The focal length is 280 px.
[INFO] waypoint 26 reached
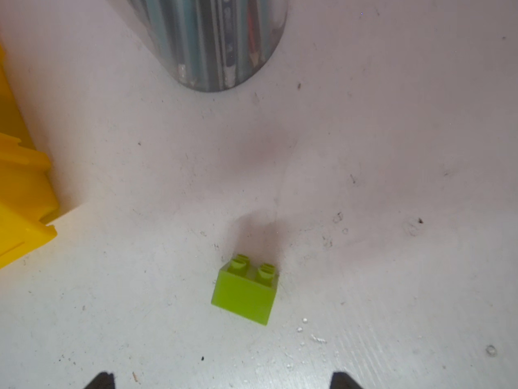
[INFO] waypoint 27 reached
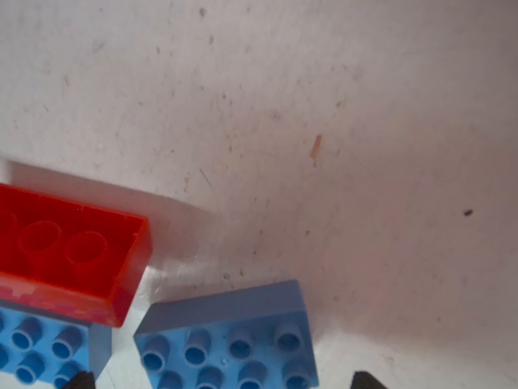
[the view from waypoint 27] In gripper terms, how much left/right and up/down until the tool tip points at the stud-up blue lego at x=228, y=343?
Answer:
right by 5 mm / up by 12 mm
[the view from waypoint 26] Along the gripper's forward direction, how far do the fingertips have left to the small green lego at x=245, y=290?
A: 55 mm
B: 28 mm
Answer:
A
